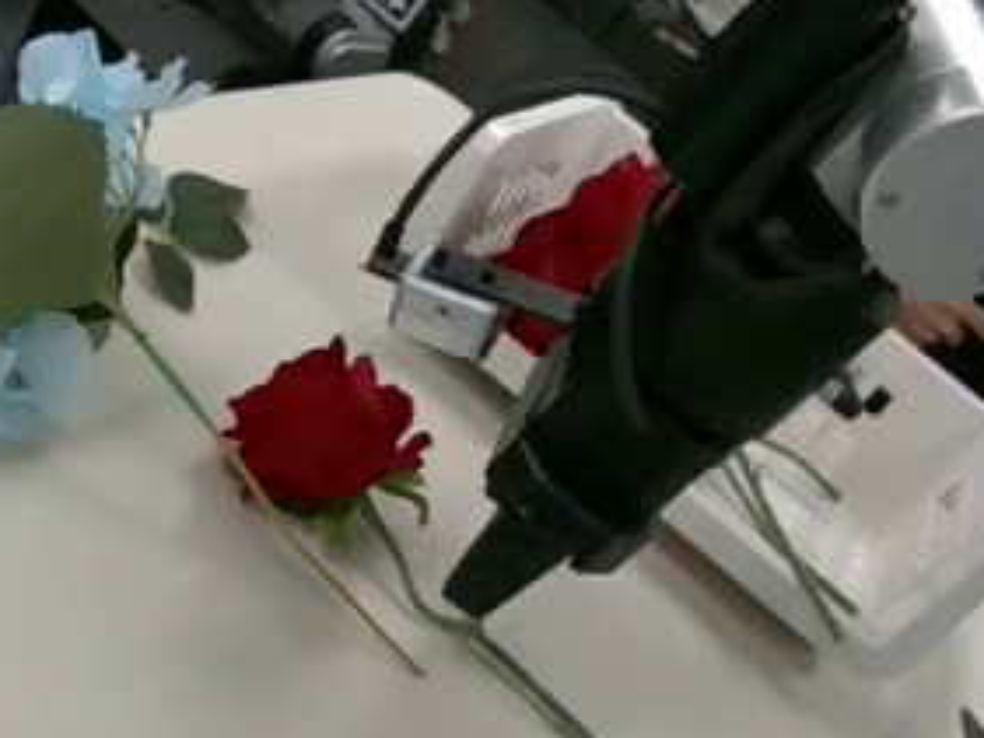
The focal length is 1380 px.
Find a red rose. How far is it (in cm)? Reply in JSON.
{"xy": [327, 424], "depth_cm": 56.8}
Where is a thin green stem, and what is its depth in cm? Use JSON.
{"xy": [481, 645], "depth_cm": 60.8}
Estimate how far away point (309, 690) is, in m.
0.526
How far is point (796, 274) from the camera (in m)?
0.449
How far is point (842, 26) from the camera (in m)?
0.423
